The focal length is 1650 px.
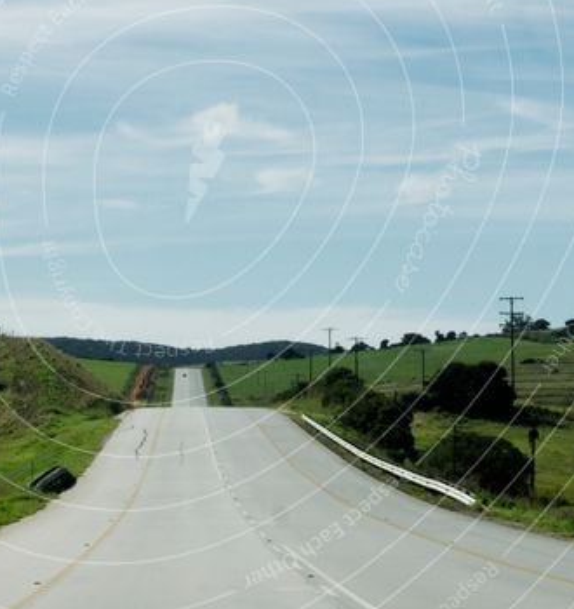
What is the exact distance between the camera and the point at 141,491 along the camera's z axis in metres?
54.2

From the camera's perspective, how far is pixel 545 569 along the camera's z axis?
2760 cm

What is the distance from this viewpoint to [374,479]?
61.6m

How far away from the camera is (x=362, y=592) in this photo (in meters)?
22.8

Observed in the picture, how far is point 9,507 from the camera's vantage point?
5008 centimetres

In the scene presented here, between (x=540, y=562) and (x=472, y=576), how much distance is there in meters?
3.73

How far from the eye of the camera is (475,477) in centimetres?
6830

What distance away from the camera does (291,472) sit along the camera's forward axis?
62.0 m

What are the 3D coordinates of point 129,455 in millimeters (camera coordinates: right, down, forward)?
(-7330, 6988, 76934)

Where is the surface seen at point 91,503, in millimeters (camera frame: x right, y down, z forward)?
(-5956, 6049, 50324)

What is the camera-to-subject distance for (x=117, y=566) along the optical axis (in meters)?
28.1

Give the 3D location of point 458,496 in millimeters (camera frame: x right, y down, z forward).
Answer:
(5094, 5726, 50023)

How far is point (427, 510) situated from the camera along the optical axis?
47780mm

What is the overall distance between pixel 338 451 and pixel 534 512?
91.7 ft
